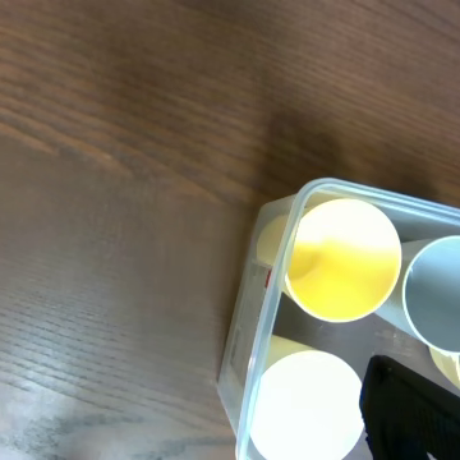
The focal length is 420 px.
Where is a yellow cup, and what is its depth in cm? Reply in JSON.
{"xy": [345, 256], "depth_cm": 30.2}
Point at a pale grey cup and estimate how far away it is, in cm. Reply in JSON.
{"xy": [447, 306], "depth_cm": 29.7}
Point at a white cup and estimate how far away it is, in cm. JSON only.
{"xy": [306, 427], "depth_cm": 25.2}
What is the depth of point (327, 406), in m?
0.254
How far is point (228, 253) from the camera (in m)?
0.335
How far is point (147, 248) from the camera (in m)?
0.327
